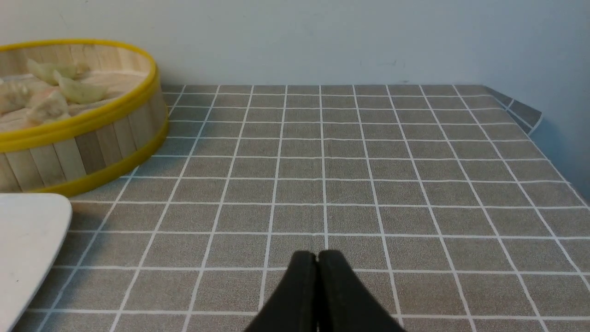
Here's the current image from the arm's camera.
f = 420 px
- pixel x=427, y=126 distance from pixel x=444, y=126 (inches): 0.8
- depth to pixel x=427, y=126 (inches): 19.0
- foreground pick, pixel x=120, y=259 vs pixel x=444, y=126: pixel x=120, y=259
- depth to pixel x=234, y=37 (inches): 22.1
- measured depth of pixel x=33, y=33 (inches): 21.9
- range to pixel x=480, y=292 (inches): 11.6
- pixel x=493, y=63 distance from viewpoint (inches): 22.9
- pixel x=33, y=33 to pixel x=493, y=63 straight line (inches): 24.5
